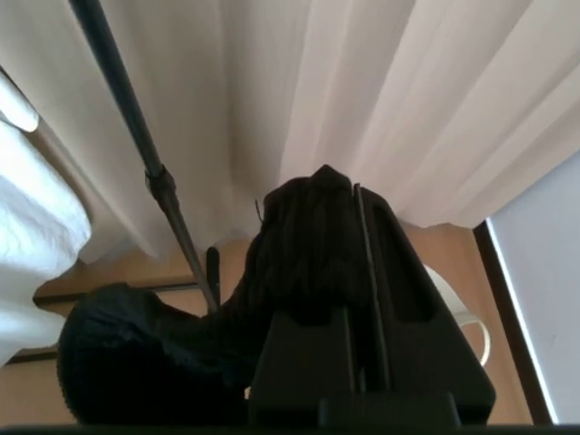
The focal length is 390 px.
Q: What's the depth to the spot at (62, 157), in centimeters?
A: The spot at (62, 157) sits 76.2 centimeters from the camera.
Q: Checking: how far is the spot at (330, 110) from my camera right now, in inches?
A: In camera coordinates, the spot at (330, 110) has a depth of 30.5 inches.
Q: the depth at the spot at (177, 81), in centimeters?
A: From the viewpoint of this photo, the spot at (177, 81) is 64.7 centimeters away.
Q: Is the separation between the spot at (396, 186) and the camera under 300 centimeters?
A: Yes.
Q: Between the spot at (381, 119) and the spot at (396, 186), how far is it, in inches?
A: The segment joining the spot at (396, 186) and the spot at (381, 119) has a length of 15.7 inches.
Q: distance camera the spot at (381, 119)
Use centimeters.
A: Seen from the camera, the spot at (381, 119) lies at a depth of 75.1 centimeters.
